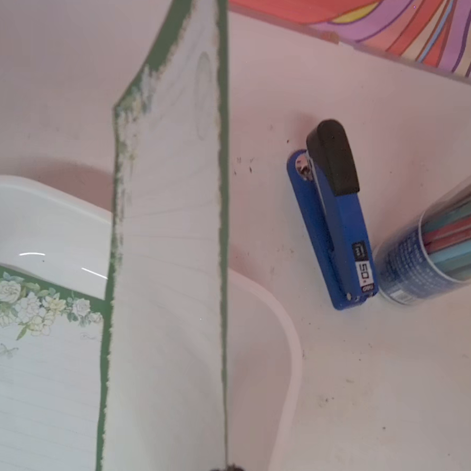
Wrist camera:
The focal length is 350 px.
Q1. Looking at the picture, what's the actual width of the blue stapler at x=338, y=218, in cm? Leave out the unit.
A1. 5.3

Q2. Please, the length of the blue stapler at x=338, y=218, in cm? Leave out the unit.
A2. 15.3

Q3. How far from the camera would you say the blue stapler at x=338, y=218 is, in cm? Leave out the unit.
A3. 31.3

